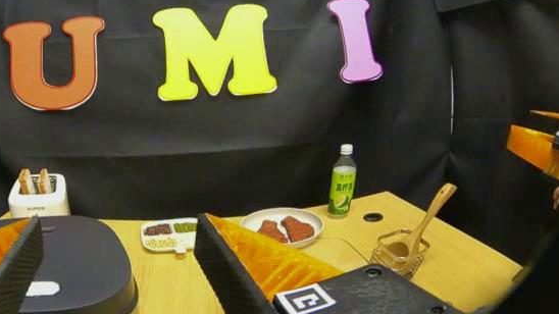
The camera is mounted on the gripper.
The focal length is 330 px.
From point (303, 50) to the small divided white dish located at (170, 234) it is 26.6 inches.
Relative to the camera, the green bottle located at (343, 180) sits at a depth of 31.6 inches.
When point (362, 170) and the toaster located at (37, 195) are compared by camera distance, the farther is point (362, 170).
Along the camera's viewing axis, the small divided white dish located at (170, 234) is 28.0 inches out.
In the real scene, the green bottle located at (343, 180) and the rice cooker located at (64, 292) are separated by 26.2 inches, point to point.
